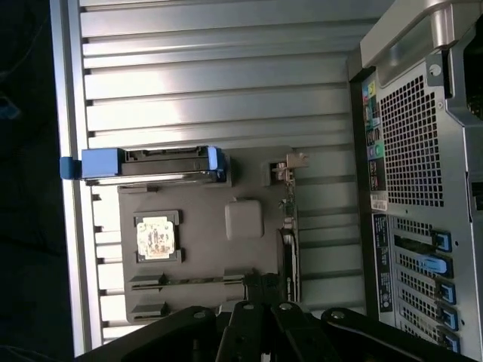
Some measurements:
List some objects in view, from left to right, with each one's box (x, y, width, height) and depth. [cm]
computer processor chip: [137, 216, 38, 44]; 34.9 cm
silver computer case: [348, 0, 135, 360]; 24.9 cm

